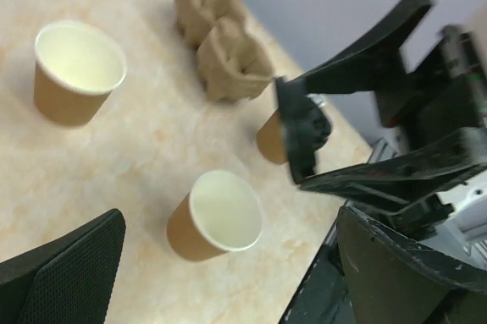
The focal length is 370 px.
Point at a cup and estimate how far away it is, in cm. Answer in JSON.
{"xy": [80, 62], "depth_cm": 39.4}
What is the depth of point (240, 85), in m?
0.52
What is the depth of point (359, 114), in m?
0.84
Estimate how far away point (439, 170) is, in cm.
21.8
